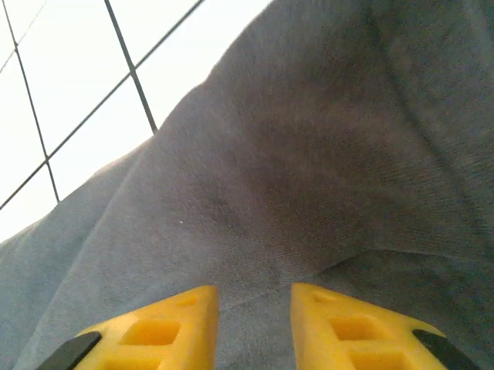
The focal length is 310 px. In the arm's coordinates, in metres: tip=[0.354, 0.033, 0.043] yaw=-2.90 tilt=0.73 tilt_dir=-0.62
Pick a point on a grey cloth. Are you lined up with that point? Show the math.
Grey cloth: at (258, 161)
Going straight down, the gripper lands at: (292, 280)
Offset right in the picture ≈ -0.010 m
Offset up in the picture ≈ 0.047 m
Picture right, in the arm's axes = (cos(yaw), sin(yaw)) = (cos(-2.90), sin(-2.90)) = (-0.971, -0.239)
Picture up, in the arm's axes = (-sin(yaw), cos(yaw)) = (0.239, -0.971)
Move = offset right × picture right + offset up × picture up = -0.010 × (-0.971, -0.239) + 0.047 × (0.239, -0.971) = (0.021, -0.043) m
Target = tip + move = (0.354, 0.033) + (0.021, -0.043) = (0.375, -0.010) m
Distance to move = √(0.021² + (-0.043)²) = 0.048 m
Lined up (within 0.02 m)? 0.048 ≥ 0.02, so no
